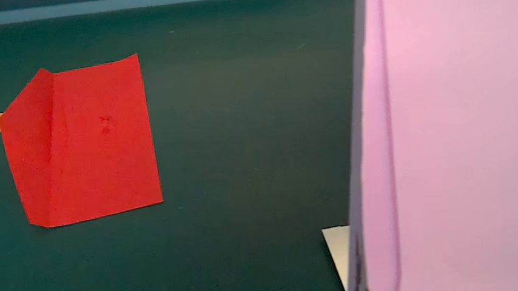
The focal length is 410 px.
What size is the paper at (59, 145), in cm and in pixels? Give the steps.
Actual size ≈ 14.3 cm
Endpoints: (7, 155), (150, 129)
Size in pixels = √((150 − 7)² + (155 − 129)²) = 145 px
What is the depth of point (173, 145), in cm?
43.3
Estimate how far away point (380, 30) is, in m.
0.113
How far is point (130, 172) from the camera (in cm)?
41.2
